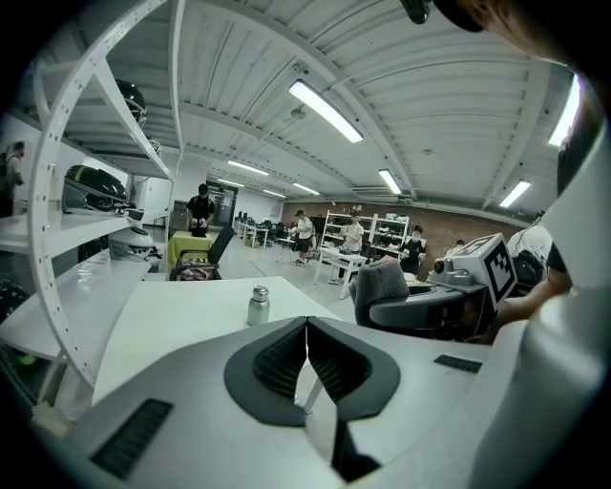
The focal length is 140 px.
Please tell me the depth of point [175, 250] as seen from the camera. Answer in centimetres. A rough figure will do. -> Around 174 centimetres.
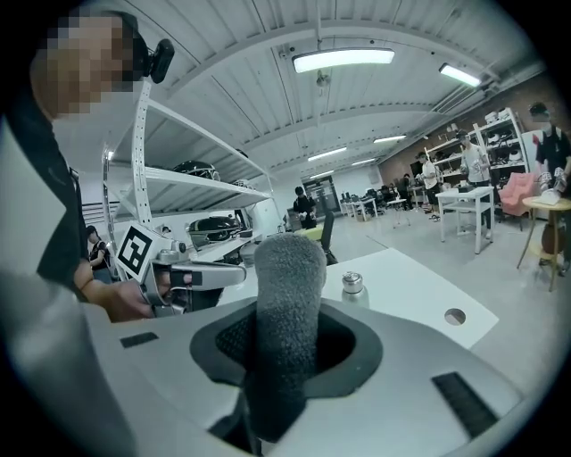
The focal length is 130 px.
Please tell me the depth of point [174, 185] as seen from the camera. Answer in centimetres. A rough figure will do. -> Around 57 centimetres.
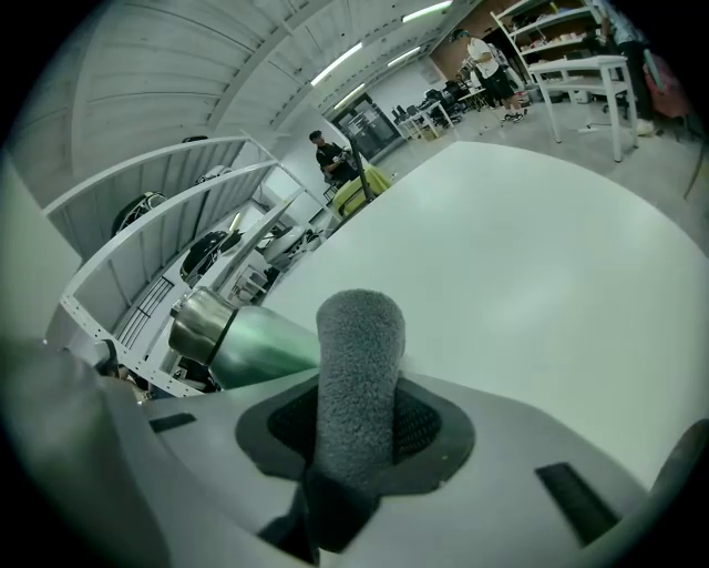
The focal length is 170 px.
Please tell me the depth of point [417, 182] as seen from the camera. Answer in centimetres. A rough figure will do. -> Around 28 centimetres.
